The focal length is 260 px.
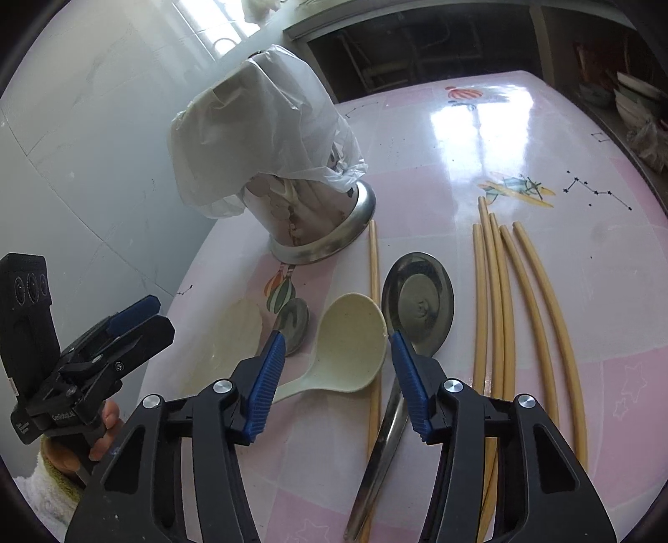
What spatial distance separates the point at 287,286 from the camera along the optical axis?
239 mm

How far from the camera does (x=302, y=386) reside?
0.160 meters

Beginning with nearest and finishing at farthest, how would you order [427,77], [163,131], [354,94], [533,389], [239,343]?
[533,389] < [239,343] < [163,131] < [427,77] < [354,94]

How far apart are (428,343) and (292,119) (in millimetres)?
158

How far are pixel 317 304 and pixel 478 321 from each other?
12.7 centimetres

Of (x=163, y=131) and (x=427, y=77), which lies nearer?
(x=163, y=131)

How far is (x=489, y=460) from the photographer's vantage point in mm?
97

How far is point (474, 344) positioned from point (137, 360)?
0.194 m

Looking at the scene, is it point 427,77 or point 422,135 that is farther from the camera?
point 427,77

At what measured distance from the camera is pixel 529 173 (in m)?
0.190

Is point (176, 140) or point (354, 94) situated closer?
point (176, 140)

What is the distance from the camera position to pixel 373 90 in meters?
1.309

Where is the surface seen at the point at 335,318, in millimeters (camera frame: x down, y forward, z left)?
(28, 167, 4)

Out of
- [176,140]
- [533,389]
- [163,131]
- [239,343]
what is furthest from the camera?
[163,131]

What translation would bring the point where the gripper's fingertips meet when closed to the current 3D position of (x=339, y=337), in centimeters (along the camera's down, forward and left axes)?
(0.4, 3.5, 0.2)

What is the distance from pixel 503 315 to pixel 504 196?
0.118 m

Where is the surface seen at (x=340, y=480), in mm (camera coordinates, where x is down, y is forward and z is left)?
(133, 127, 1)

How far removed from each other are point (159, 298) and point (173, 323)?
277mm

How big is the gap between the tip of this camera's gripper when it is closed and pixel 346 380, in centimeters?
3.8

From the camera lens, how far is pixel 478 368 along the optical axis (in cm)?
13.3

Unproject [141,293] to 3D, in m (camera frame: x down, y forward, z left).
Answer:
(0.041, 0.443, 0.443)

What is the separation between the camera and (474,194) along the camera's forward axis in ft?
0.677

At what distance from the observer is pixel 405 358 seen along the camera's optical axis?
10.0cm

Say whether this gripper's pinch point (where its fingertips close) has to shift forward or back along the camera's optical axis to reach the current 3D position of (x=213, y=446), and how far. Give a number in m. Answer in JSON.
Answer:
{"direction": "back", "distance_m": 0.079}

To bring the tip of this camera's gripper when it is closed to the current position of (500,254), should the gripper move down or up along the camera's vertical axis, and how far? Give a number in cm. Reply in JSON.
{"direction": "up", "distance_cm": 5.2}

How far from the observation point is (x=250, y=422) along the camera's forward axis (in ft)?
0.222

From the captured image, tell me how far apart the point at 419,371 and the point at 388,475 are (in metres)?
0.090
